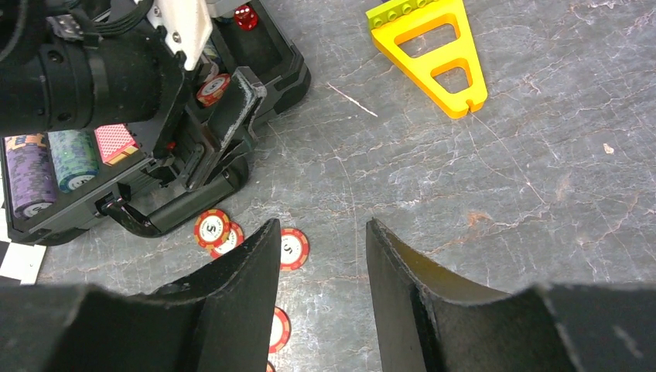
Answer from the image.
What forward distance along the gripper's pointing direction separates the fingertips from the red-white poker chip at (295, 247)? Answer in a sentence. Measured along the approach axis, the fingertips are short of the red-white poker chip at (295, 247) by 0.073 meters.
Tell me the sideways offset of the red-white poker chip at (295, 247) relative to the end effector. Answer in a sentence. Taken left-right from the claw, the red-white poker chip at (295, 247) is located 0.028 meters left.
